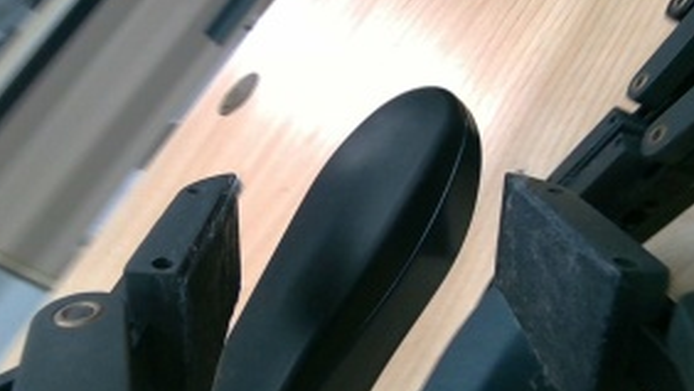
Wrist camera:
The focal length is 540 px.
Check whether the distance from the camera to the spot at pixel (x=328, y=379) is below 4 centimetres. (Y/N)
N
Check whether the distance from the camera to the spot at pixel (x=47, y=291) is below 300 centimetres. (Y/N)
Y
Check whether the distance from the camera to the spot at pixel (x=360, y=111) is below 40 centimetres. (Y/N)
Y
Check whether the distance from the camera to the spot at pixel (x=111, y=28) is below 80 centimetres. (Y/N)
N
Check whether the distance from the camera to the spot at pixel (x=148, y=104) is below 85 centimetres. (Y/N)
N
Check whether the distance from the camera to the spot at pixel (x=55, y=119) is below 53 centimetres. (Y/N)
N
